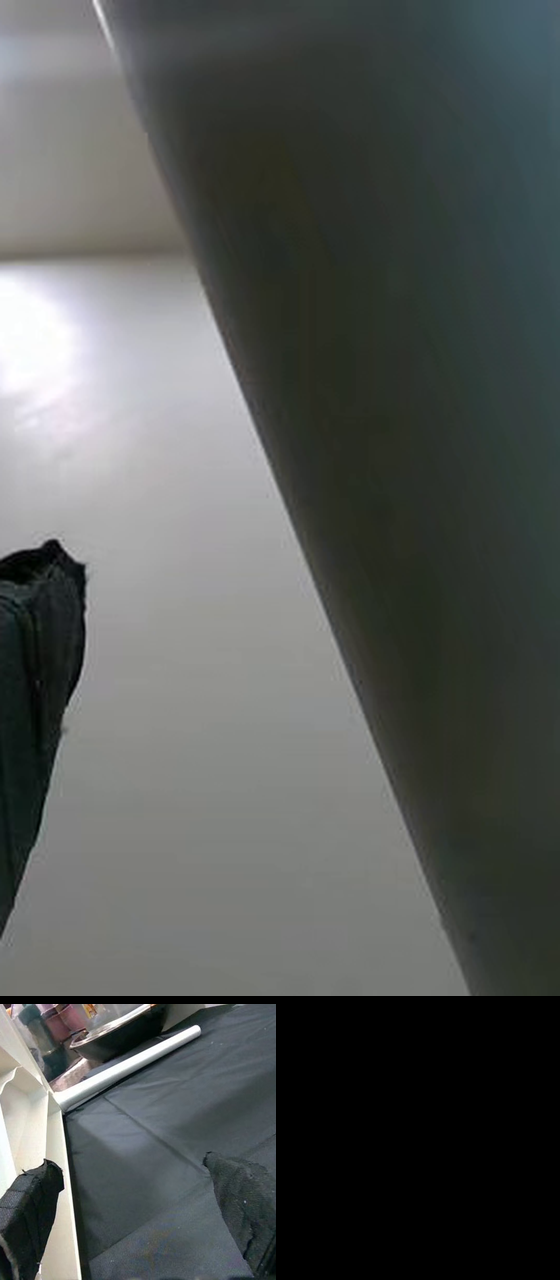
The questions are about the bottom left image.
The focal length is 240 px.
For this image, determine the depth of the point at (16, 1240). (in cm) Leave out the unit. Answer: 6.3
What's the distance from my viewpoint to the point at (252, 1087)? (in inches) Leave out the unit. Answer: 12.7
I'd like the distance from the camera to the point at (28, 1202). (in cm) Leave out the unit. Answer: 7.0
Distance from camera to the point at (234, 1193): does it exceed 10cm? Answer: No
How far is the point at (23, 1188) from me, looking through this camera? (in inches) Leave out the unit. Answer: 2.9
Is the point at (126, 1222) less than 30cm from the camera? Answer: Yes
